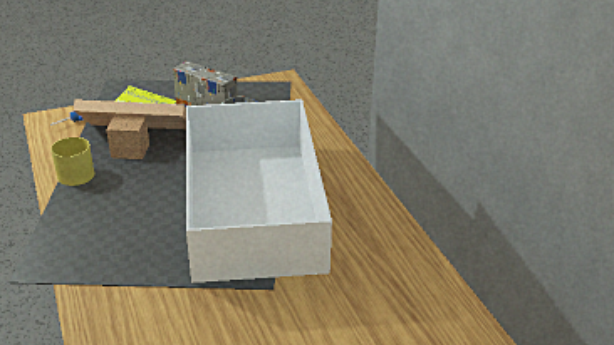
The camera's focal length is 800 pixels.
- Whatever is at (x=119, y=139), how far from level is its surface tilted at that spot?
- Roughly 89°.
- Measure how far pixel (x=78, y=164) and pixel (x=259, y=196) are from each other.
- Roughly 278 millimetres.
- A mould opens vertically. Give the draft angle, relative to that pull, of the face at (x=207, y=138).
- Roughly 0°.
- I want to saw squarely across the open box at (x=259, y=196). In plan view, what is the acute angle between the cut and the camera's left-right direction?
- Roughly 7°.
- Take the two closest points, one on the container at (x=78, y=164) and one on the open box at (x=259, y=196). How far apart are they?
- Roughly 149 millimetres.
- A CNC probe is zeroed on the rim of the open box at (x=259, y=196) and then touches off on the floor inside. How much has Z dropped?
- Roughly 81 millimetres.
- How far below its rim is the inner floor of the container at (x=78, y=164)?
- Roughly 47 millimetres.
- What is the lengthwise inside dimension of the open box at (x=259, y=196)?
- Roughly 315 millimetres.
